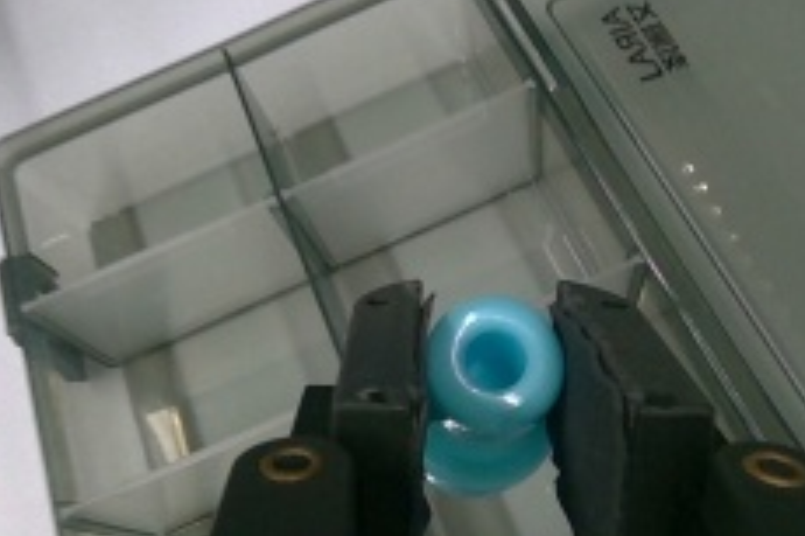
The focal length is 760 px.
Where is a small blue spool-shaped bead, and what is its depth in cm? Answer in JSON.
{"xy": [488, 394], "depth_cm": 9.4}
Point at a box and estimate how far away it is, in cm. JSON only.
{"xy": [250, 250], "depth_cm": 18.4}
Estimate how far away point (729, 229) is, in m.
0.19
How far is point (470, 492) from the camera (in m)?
0.10
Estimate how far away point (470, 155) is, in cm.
18.6
